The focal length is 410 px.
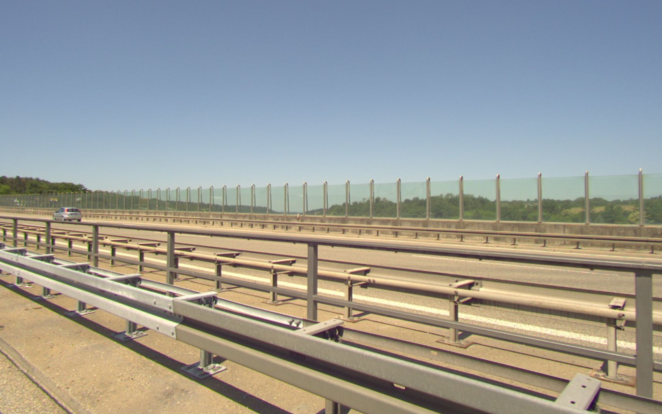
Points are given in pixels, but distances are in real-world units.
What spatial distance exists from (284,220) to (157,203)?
19810 mm

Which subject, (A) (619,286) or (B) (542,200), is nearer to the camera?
(A) (619,286)

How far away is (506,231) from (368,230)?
7.93 m

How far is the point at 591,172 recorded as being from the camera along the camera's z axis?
66.3ft

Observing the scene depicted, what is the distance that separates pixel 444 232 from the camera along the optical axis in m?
23.3

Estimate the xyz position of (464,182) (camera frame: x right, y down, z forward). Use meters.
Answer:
(7.54, -1.37, 23.90)

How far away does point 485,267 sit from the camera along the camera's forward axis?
12.2 m

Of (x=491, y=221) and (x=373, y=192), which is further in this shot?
(x=373, y=192)

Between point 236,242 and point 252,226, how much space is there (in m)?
15.3

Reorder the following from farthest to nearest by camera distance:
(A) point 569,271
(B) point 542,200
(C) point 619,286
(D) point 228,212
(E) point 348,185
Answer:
(D) point 228,212
(E) point 348,185
(B) point 542,200
(A) point 569,271
(C) point 619,286

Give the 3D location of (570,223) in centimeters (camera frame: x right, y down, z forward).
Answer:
(1153, 76, 2082)

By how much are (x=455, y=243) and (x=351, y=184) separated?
29.9 ft

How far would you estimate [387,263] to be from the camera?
12.4 metres

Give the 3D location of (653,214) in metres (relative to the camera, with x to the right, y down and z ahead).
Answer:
(13.98, 0.29, 18.94)

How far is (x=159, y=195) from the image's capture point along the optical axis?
44755mm

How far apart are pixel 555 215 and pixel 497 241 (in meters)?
3.01

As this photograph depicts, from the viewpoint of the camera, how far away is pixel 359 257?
13.9m

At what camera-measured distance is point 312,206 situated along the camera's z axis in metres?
30.8

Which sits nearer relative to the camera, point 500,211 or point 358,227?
point 500,211

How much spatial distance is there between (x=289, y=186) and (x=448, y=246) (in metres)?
15.0

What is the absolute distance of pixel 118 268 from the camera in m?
8.95

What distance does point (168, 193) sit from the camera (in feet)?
142

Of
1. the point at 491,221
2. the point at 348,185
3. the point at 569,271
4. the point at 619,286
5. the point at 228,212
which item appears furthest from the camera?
the point at 228,212
